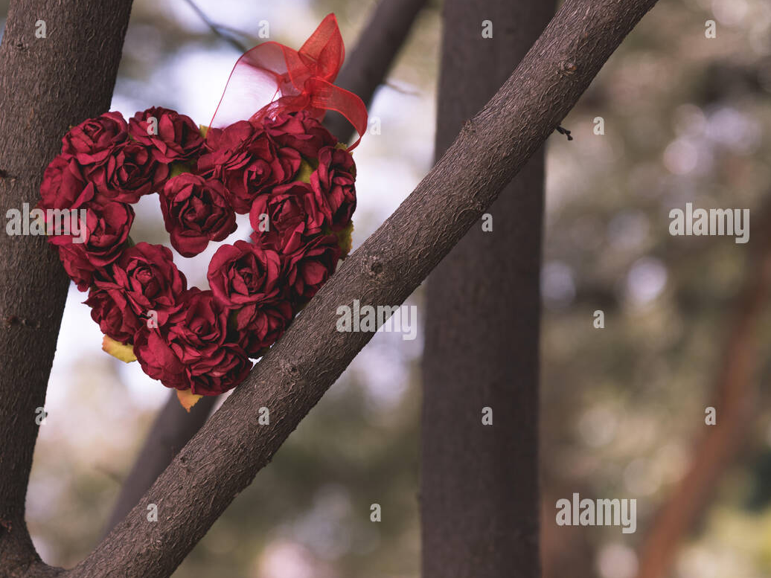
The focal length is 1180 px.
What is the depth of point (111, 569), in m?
0.474
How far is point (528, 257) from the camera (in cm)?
69.7
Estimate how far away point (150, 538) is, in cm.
46.9
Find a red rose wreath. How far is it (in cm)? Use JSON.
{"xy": [206, 208], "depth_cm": 47.3}
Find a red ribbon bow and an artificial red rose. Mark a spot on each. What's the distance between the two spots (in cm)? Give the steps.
Red ribbon bow: pixel (292, 81), depth ≈ 51.6 cm
Artificial red rose: pixel (193, 348), depth ≈ 46.7 cm
Gap in the image plane ≈ 12.3 cm
Depth gap = 51.6 - 46.7 = 4.9 cm
Distance = sqrt(gap in the image plane^2 + depth gap^2) = sqrt(12.3^2 + 4.9^2) = 13.2 cm
